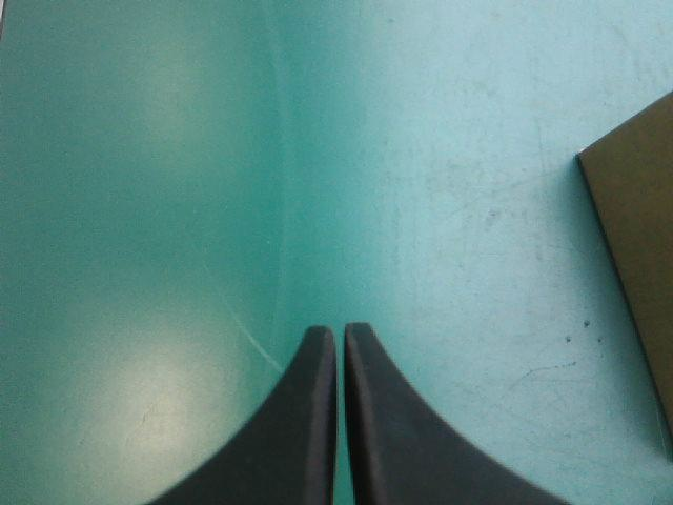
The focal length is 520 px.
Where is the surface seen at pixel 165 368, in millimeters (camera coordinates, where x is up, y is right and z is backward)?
(-80, -94, -293)

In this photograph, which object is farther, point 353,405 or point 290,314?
point 290,314

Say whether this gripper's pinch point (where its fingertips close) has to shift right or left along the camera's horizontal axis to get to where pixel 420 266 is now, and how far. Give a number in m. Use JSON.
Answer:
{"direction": "right", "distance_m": 0.048}

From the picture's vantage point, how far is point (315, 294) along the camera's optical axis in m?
0.29

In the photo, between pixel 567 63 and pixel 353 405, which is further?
pixel 567 63

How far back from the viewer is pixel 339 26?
323mm

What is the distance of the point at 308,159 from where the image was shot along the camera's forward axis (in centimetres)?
30.9

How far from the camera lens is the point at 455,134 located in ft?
1.00

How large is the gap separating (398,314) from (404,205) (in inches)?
2.45

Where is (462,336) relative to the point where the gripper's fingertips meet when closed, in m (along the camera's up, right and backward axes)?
(-0.029, 0.069, -0.166)

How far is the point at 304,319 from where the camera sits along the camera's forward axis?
0.29 meters

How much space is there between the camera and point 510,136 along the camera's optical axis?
0.30m

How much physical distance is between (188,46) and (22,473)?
26.4cm

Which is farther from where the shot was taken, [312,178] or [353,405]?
[312,178]

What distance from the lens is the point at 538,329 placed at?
284 millimetres

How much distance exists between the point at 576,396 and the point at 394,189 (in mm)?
146

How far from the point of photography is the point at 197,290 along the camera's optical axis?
0.984ft

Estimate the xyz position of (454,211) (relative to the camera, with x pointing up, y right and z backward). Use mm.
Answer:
(8, 70, -298)

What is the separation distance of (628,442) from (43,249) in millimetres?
339

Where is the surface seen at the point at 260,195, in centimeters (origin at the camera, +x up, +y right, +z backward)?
(1.9, -4.3, -30.8)

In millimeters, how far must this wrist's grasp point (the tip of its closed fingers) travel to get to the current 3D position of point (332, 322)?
173

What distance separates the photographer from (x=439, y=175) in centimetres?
30.3

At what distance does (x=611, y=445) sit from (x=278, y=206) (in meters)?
0.22

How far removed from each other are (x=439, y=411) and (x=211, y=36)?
26.0cm

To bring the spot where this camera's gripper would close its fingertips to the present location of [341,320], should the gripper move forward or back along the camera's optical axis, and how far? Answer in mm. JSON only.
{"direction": "forward", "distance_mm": 172}
